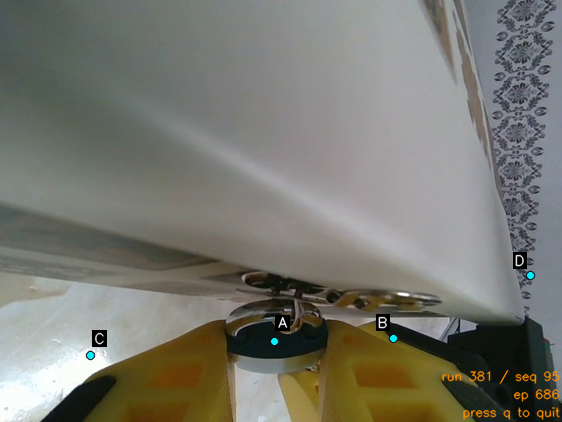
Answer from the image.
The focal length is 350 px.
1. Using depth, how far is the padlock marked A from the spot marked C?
~9.2 centimeters
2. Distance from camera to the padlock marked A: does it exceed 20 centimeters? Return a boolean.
false
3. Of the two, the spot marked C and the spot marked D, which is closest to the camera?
The nearer one is the spot marked C.
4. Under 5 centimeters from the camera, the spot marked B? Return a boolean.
false
